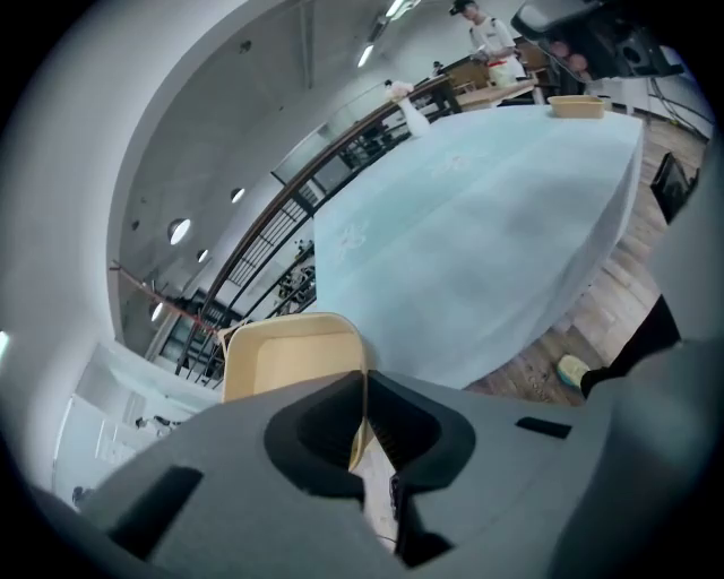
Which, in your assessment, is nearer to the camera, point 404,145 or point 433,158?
point 433,158

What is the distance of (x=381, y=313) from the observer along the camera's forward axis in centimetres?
23.2

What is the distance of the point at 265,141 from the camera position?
377.2 cm

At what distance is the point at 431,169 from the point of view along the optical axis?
385 millimetres

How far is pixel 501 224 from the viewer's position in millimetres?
181

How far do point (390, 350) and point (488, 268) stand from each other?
0.485 feet

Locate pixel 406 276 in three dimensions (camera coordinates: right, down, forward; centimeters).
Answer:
(6.6, -1.5, 24.1)

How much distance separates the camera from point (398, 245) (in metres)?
0.291

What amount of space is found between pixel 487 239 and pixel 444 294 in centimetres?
9.6

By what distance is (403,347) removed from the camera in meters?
0.185

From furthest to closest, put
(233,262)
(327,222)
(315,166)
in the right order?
(233,262), (315,166), (327,222)

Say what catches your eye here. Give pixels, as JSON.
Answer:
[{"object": "container", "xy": [290, 355]}]

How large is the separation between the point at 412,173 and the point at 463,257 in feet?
1.257

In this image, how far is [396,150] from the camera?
0.727 meters

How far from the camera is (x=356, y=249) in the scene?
0.375 m

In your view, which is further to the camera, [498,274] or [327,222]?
[327,222]

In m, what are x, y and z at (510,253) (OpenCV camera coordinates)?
(0.171, -0.038, 0.157)

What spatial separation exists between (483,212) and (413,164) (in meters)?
0.400
